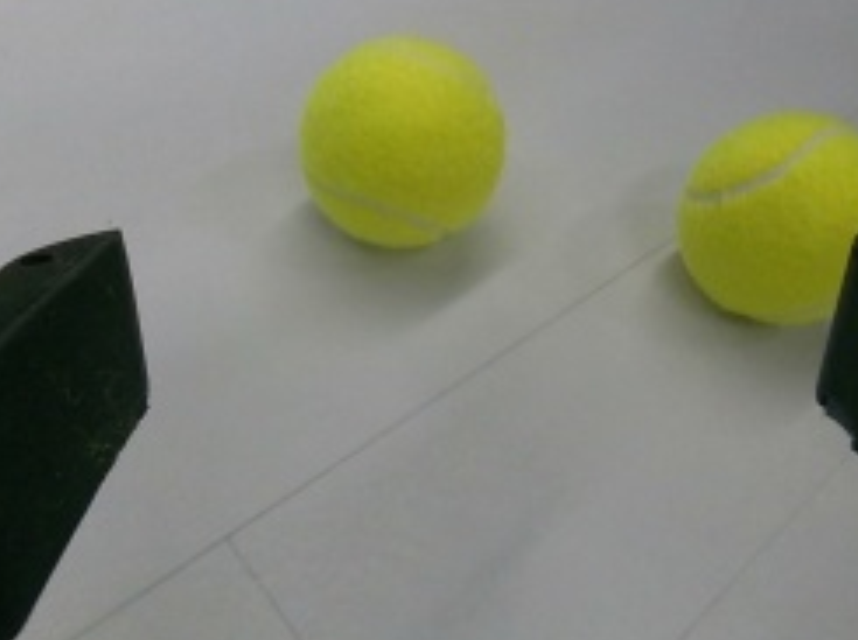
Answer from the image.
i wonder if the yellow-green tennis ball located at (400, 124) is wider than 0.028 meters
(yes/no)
yes
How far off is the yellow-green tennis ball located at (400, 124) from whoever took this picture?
218 millimeters
